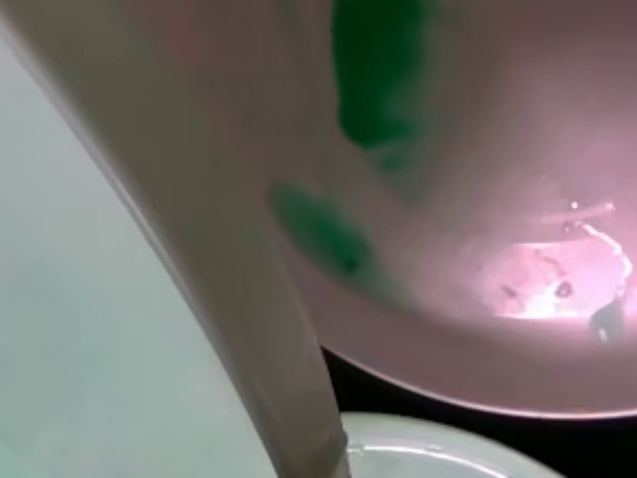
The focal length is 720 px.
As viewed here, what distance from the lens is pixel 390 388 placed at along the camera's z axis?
18.9cm

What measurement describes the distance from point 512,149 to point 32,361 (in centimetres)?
11.7

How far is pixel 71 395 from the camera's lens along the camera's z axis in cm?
15.1

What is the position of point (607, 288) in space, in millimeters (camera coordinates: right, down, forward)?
(68, 12, 167)

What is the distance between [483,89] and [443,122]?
12 mm

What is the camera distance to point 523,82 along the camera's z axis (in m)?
0.166

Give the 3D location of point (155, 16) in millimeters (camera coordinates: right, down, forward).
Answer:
(-42, -57, 189)

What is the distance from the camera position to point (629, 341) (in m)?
0.166

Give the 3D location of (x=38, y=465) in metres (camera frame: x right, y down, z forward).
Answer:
(-0.066, 0.053, 0.165)

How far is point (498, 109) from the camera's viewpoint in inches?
6.63

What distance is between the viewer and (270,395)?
0.270 ft

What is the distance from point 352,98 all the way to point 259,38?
2.8 cm

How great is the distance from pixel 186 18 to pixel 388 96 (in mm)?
56

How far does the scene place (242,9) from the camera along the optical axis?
0.182 metres

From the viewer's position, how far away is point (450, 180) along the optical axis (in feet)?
0.573

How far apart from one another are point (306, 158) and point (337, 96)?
1.7 centimetres

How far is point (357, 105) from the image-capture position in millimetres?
179

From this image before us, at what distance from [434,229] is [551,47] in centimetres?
4.9
